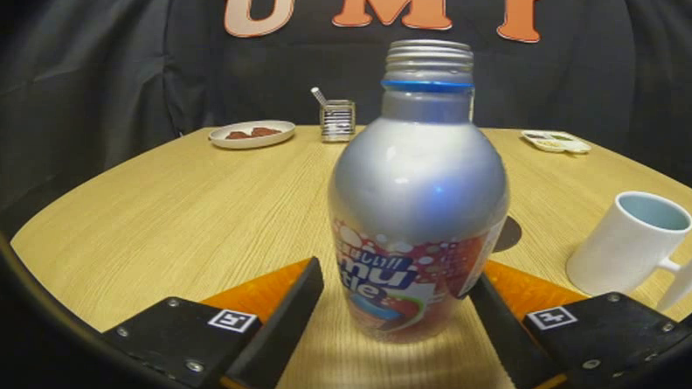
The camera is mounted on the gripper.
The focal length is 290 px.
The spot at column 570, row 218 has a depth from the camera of 24.2 cm.
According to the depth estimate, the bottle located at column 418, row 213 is 8.3 cm from the camera.
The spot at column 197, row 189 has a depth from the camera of 35.0 cm.
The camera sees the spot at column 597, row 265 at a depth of 13.4 cm.
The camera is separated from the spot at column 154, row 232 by 25.1 cm.
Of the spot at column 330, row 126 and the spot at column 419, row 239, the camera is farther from the spot at column 330, row 126.
